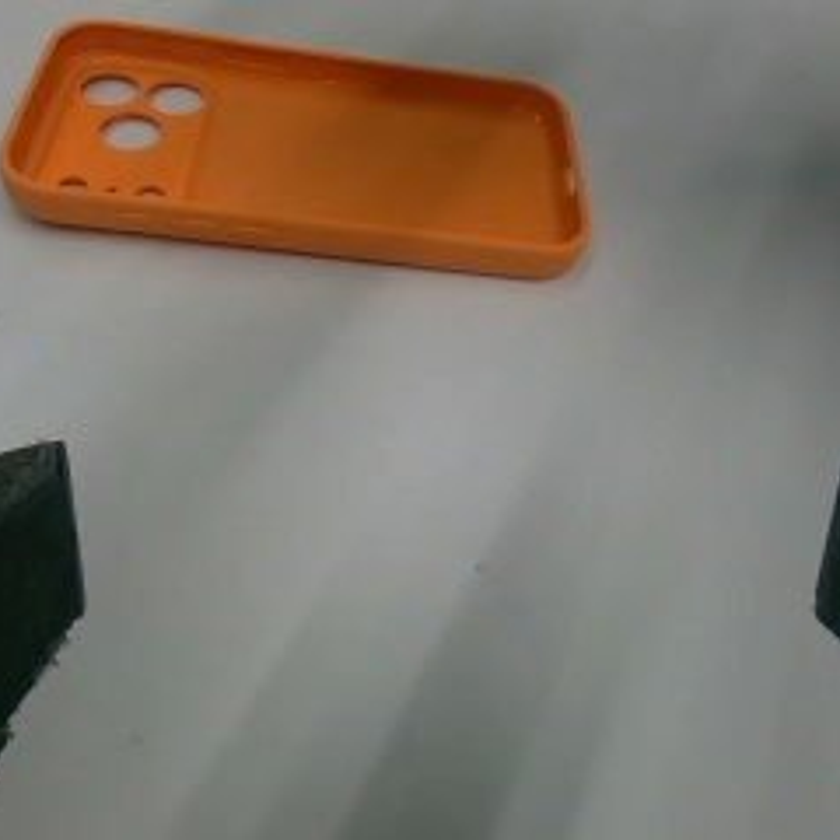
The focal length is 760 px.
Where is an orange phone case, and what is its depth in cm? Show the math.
Pixel: (341, 148)
Endpoints: (15, 116), (582, 181)
Size in the image = √((582 - 15)² + (181 - 116)²) = 571 px
Actual size ≈ 15.5 cm
Distance = focal length · actual size / size in the image = 760 · 15.5 / 571 = 20.6 cm
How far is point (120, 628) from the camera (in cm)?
14.2
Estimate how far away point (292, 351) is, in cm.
18.1
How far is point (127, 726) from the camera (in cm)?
13.4
